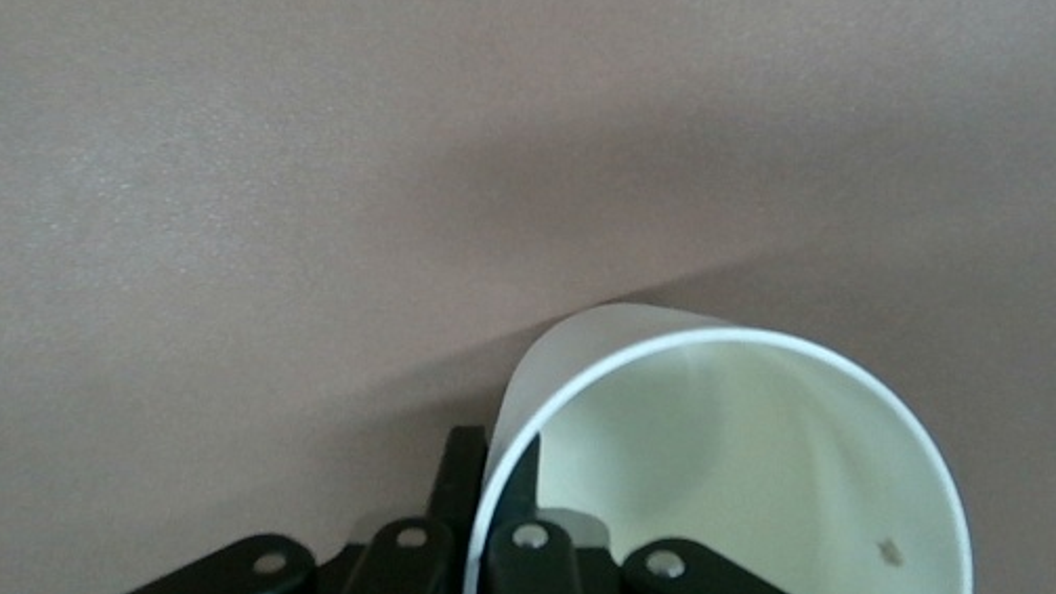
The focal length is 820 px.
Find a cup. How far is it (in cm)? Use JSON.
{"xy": [748, 441], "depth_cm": 19.0}
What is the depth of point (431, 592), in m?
0.106
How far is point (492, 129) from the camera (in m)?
0.197
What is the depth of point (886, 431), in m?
0.138
